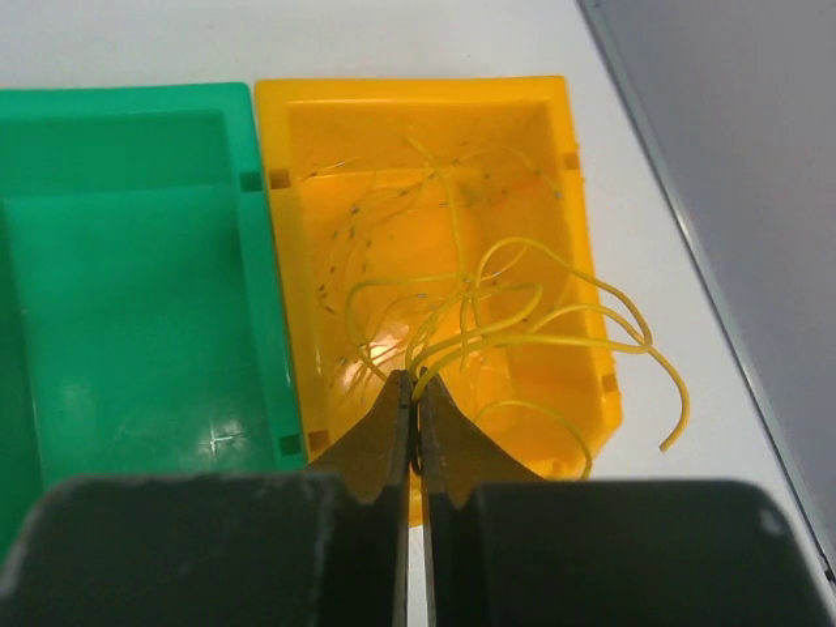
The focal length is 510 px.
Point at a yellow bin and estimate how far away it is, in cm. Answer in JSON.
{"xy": [401, 179], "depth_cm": 25.3}
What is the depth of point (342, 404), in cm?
24.0
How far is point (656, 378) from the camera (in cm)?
29.0
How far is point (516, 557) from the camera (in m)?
0.03
